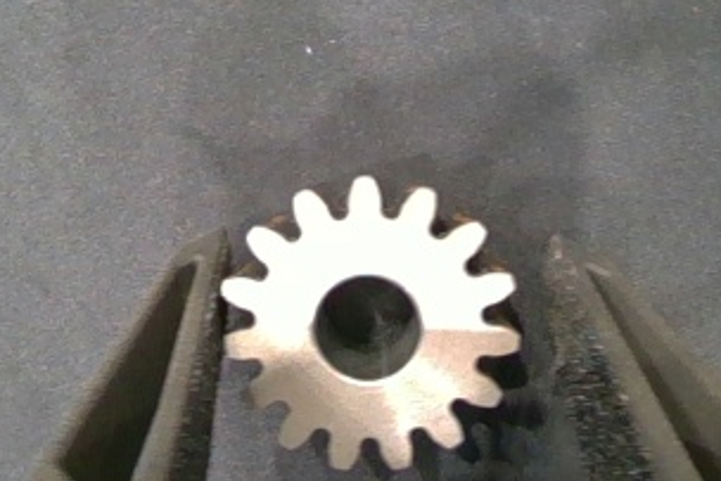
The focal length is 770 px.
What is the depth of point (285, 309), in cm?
10.3
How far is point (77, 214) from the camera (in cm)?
13.3
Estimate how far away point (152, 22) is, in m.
0.127
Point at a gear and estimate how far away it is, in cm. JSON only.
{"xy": [366, 340], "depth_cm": 12.6}
